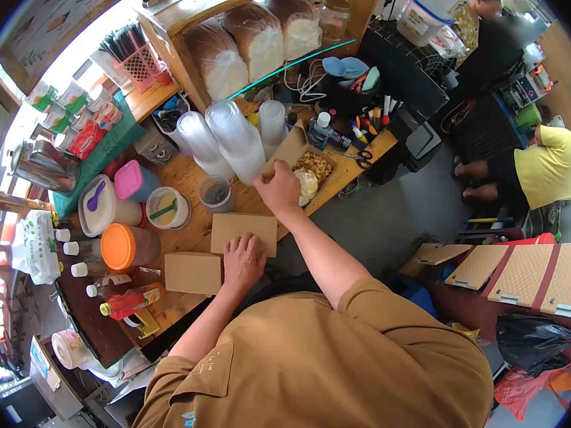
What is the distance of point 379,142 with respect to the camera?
27.11 inches

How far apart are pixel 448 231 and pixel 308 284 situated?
1.592 metres

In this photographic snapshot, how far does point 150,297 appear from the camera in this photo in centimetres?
51.1

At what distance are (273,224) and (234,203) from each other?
14.0 centimetres

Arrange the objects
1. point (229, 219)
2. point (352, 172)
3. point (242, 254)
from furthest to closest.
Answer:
point (352, 172), point (229, 219), point (242, 254)

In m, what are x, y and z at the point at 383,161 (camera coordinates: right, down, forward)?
(0.465, -0.253, 0.952)

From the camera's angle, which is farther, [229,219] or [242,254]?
[229,219]

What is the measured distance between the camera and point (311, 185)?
628mm

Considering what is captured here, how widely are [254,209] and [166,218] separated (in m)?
0.275

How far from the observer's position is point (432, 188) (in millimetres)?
1540

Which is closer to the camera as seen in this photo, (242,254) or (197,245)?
(242,254)

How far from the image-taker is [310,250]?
1.432ft

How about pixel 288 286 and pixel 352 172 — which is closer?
pixel 288 286

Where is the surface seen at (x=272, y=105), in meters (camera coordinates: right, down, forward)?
(-0.028, -0.241, 0.443)

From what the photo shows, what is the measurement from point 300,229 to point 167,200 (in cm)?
42.6

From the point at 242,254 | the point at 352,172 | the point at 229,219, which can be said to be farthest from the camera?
the point at 352,172

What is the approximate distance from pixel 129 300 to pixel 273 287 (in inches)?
16.84

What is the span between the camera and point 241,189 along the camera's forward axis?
666 mm

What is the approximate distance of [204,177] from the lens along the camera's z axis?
0.657 m

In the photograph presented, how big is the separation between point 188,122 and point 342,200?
45.95 inches

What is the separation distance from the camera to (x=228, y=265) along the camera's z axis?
0.509 m

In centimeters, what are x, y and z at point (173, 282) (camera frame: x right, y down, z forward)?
(-33.1, 20.1, 56.5)

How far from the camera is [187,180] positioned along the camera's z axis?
65.4 centimetres
